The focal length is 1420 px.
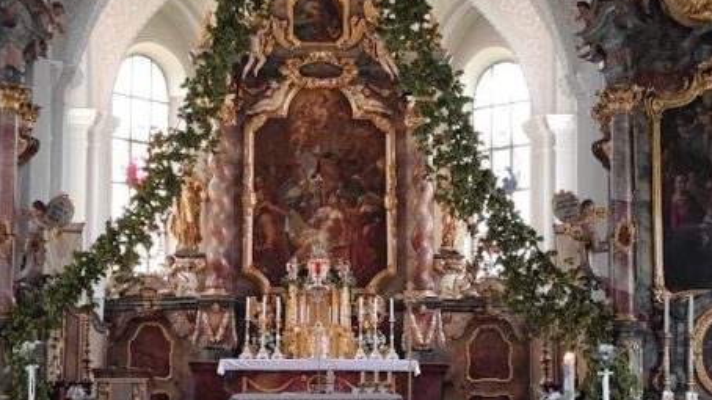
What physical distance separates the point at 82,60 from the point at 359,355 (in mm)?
5557

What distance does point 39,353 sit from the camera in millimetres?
11731

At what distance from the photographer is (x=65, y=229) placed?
13.2 meters

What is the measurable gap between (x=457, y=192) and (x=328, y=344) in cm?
929

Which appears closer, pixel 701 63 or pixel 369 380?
pixel 701 63

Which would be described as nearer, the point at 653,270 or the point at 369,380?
the point at 653,270

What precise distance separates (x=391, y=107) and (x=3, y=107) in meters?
10.5

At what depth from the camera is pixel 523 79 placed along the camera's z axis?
24.0 meters

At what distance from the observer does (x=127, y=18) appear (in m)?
22.0

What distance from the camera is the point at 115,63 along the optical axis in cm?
2228

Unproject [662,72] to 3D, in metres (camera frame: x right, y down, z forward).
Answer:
(2.87, -1.19, 13.40)

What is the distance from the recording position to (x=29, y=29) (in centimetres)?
1317

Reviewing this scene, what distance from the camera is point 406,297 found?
21.6 meters

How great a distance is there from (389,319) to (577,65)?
5.67 meters

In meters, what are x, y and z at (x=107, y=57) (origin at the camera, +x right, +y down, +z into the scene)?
(-3.85, -2.21, 21.89)

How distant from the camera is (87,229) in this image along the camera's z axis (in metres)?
21.6

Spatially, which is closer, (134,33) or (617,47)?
(617,47)

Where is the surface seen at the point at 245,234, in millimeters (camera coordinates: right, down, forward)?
(-1740, 543, 22233)

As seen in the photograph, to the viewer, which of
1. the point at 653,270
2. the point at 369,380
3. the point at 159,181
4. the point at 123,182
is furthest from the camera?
the point at 123,182

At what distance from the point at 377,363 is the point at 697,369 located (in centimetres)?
435

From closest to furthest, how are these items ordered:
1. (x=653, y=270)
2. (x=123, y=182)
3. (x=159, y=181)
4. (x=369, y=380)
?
1. (x=159, y=181)
2. (x=653, y=270)
3. (x=369, y=380)
4. (x=123, y=182)

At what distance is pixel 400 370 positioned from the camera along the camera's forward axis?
18.0m

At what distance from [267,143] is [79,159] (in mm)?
3100
